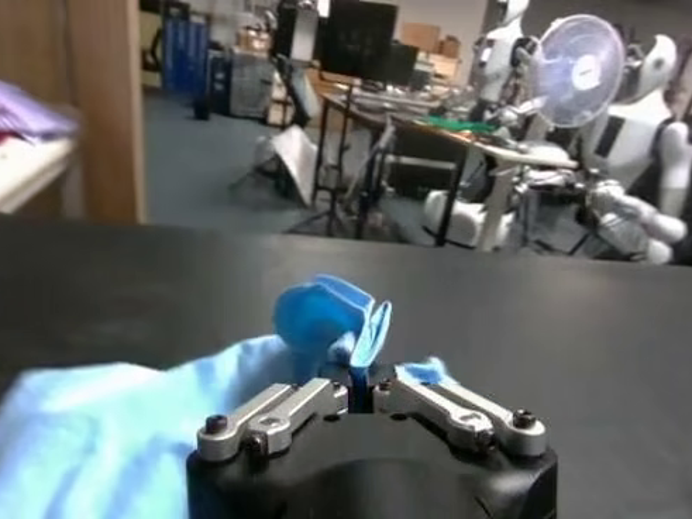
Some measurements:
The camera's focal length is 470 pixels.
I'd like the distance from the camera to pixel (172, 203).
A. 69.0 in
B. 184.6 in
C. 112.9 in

C

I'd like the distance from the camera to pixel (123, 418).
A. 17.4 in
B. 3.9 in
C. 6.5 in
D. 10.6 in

D

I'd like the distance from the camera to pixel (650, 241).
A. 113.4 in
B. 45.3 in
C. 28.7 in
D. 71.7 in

D

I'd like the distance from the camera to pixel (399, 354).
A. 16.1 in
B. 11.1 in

A

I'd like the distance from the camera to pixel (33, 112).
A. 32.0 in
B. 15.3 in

A

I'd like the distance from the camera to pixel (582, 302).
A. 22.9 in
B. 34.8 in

A

